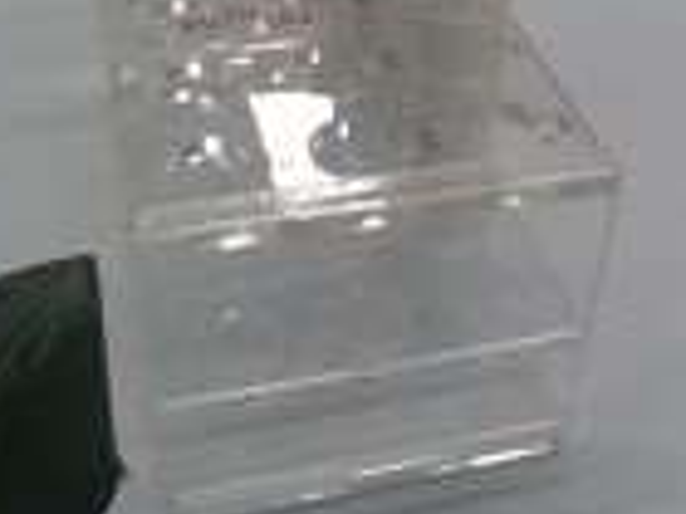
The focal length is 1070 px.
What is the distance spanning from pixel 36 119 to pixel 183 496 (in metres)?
0.144

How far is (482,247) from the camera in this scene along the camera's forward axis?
0.610ft

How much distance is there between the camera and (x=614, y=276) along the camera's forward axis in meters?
0.255

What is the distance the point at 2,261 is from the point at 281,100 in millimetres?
104

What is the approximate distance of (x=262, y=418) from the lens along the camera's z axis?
0.196 m

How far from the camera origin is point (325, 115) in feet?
0.613

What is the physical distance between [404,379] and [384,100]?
51 mm

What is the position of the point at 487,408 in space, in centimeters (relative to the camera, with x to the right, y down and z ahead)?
(2.8, 3.0, 20.5)

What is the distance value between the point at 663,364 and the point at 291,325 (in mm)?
92

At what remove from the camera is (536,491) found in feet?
0.684

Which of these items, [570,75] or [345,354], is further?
[570,75]

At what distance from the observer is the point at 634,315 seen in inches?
9.63

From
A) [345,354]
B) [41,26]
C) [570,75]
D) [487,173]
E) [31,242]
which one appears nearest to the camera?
[487,173]

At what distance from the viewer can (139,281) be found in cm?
16.9

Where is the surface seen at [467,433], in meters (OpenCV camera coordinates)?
(0.025, 0.035, 0.209)

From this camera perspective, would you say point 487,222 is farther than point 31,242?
No

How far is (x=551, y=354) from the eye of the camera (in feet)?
0.648
